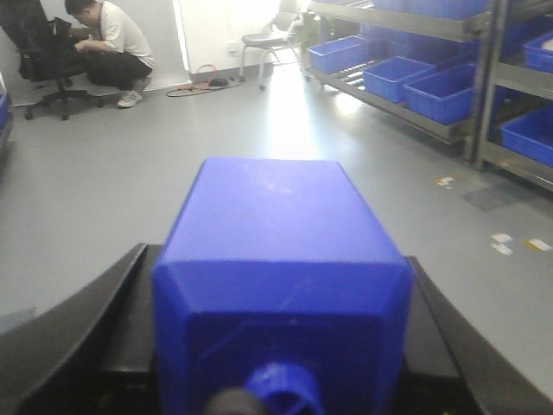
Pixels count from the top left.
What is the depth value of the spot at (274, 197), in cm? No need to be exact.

Around 10 cm.

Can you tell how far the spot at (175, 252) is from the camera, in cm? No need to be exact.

Estimated at 8 cm.

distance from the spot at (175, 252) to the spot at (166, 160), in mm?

Around 2745 mm, point to point.

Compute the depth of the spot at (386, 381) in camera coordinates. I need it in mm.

That's 73 mm.

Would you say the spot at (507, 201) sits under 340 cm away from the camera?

yes

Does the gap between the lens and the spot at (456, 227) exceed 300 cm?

no

